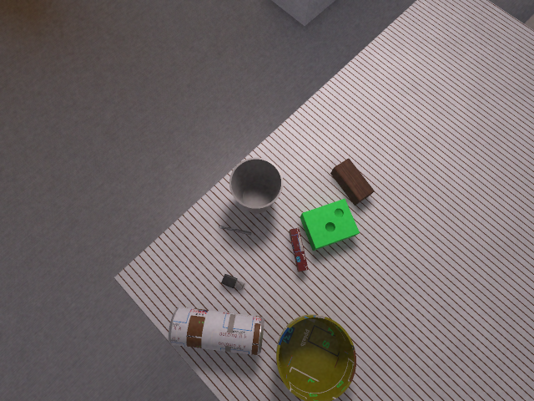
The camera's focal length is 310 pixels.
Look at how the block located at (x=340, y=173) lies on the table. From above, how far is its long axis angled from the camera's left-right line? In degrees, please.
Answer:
57
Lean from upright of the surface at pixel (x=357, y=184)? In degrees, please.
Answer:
90
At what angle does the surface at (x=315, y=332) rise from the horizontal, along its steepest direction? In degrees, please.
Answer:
0
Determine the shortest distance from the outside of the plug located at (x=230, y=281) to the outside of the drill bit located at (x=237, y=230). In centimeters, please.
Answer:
7
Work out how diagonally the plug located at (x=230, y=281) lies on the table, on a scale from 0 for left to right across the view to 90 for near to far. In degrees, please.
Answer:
22
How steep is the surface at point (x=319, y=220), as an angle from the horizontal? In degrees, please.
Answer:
0
